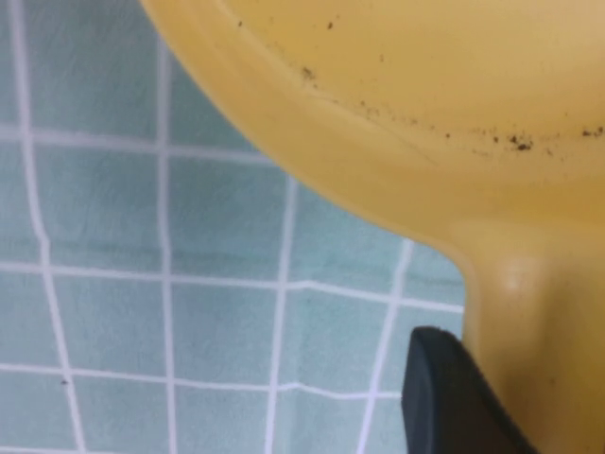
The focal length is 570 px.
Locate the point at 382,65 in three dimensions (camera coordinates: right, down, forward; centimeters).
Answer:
(1.9, -4.0, 13.1)

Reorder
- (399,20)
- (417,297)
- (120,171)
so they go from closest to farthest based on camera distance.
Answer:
(399,20) → (120,171) → (417,297)

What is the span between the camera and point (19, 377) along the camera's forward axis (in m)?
0.223

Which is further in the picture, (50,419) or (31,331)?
(50,419)

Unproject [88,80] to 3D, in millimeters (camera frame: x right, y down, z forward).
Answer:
(-60, -45, 164)

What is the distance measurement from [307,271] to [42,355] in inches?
4.20

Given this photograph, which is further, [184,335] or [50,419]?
[50,419]

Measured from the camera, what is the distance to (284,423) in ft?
0.766

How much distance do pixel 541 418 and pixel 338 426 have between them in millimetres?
138

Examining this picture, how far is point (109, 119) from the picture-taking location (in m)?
0.169

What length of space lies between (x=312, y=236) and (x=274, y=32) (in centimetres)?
7.5

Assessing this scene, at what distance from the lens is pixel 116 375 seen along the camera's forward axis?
0.726 ft

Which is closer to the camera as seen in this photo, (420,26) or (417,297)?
(420,26)

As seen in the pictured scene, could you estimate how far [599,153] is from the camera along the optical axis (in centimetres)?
13.0

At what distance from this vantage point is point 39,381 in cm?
22.4

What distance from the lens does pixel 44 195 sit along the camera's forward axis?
0.597 feet

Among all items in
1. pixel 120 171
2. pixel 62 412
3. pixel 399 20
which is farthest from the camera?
pixel 62 412

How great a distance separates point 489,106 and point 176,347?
5.50 inches

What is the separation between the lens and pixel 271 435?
23.7cm

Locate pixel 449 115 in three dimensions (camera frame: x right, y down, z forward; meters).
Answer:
(0.035, -0.029, 0.133)

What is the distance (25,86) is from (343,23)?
95 millimetres

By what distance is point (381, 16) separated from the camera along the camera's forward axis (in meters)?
0.128

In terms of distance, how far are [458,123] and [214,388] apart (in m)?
0.143
